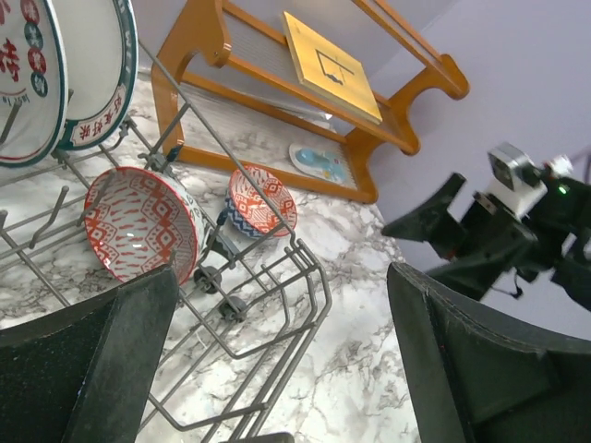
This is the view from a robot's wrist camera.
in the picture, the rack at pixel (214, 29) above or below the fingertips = above
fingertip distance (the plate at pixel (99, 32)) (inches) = 11
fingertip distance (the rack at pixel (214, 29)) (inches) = 16
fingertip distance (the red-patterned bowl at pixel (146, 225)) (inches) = 10
